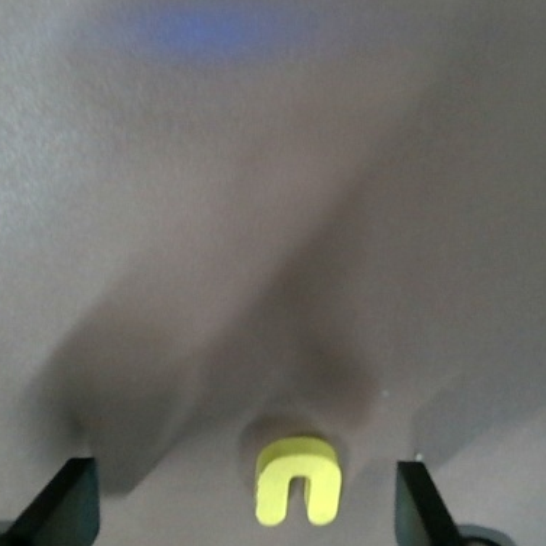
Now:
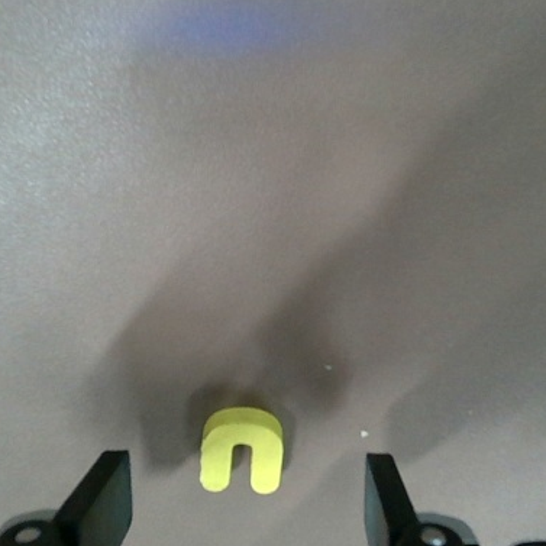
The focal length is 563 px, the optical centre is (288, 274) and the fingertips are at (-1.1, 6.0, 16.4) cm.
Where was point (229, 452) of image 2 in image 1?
[286, 485]
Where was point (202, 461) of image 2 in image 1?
[257, 495]
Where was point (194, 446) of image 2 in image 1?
[247, 479]
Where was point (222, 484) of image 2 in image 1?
[278, 517]
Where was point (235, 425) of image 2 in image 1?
[292, 457]
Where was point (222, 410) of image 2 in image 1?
[275, 442]
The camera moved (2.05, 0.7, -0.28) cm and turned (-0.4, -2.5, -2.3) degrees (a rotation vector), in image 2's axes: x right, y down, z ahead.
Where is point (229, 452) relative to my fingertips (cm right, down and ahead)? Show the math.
Same point in image 1: (286, 485)
Lens distortion: small
With the camera's turn undone = (286, 485) rotated by (0.4, 2.5, 2.3) degrees = (302, 481)
Parallax in x = 302 − 229 = 73 px
Pixels from centre = 302 − 288 = 14 px
Depth = (focal length × move right − pixels from centre × move ahead) ÷ parallax = (563 × 2.05 − 14 × (-0.28)) ÷ 73 = (1154.15 − (-3.92)) ÷ 73 = 1158.07 ÷ 73 = 15.9 cm
Right of the camera = (x − centre x) × depth ÷ focal length = (229 − 288) × 15.9 ÷ 563 = -1.7 cm
Down from the camera = (y − centre y) × depth ÷ focal length = (452 − 274) × 15.9 ÷ 563 = 5.0 cm
Offset = (right, down, depth) − fingertips = (-1.7, 5.0, 15.9) − (-1.1, 6.0, 16.4) = (-0.6, -1.0, -0.5) cm
Is that point where the fingertips would close? maybe
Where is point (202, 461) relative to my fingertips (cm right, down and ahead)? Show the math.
Same point in image 1: (257, 495)
Lens distortion: small
With the camera's turn undone = (257, 495) rotated by (0.4, 2.5, 2.3) degrees = (273, 489)
Parallax in x = 273 − 202 = 71 px
Pixels from centre = 273 − 288 = -15 px
Depth = (focal length × move right − pixels from centre × move ahead) ÷ parallax = (563 × 2.05 − (-15) × (-0.28)) ÷ 71 = (1154.15 − 4.2) ÷ 71 = 1149.95 ÷ 71 = 16.2 cm
Right of the camera = (x − centre x) × depth ÷ focal length = (202 − 288) × 16.2 ÷ 563 = -2.5 cm
Down from the camera = (y − centre y) × depth ÷ focal length = (461 − 274) × 16.2 ÷ 563 = 5.4 cm
Offset = (right, down, depth) − fingertips = (-2.5, 5.4, 16.2) − (-1.1, 6.0, 16.4) = (-1.4, -0.6, -0.2) cm
Is that point where the fingertips would close? yes
